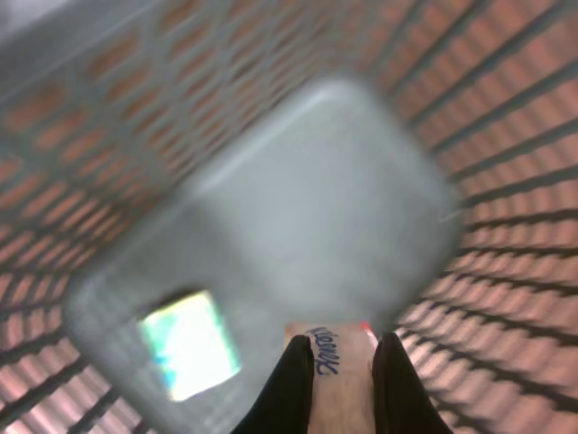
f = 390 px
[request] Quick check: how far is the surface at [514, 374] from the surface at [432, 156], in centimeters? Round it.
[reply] ~23 cm
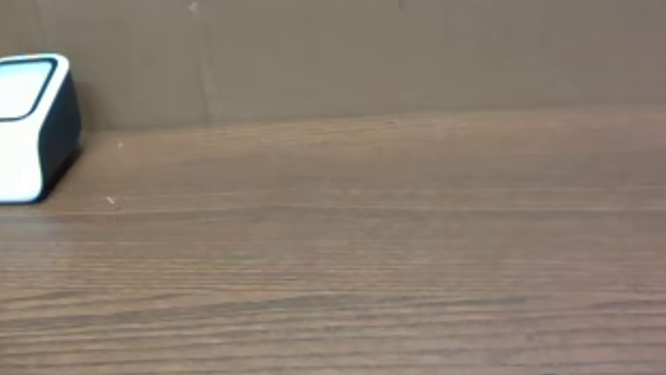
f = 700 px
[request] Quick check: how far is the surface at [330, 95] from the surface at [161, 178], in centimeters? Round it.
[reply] ~17 cm
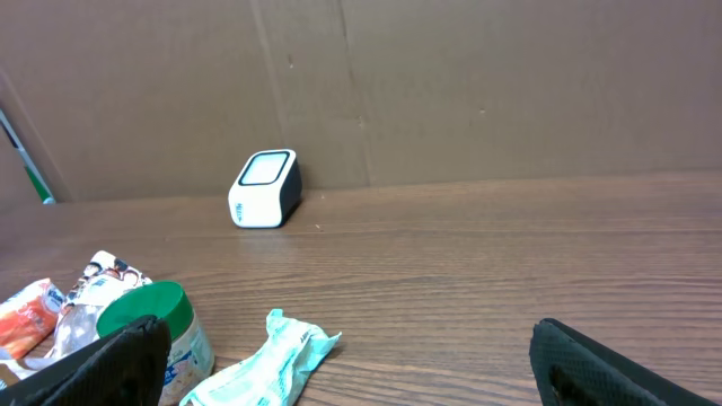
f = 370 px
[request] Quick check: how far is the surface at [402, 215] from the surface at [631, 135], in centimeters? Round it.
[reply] ~35 cm
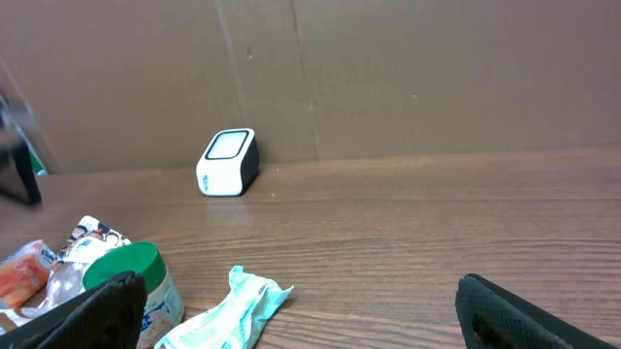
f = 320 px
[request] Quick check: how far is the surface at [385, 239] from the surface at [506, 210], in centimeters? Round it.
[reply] ~17 cm
